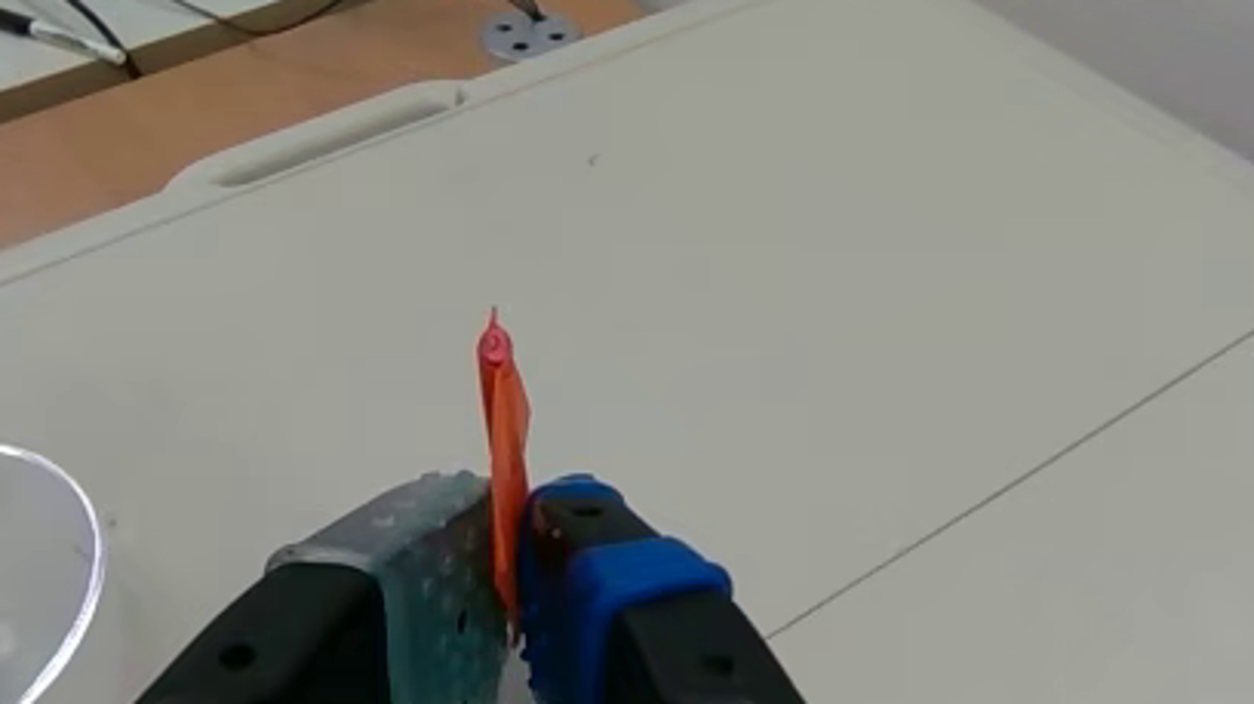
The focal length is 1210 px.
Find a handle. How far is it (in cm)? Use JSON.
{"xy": [388, 112], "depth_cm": 47.5}
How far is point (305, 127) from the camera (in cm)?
46.8
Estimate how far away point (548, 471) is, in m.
0.351
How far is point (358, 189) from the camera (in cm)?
42.9
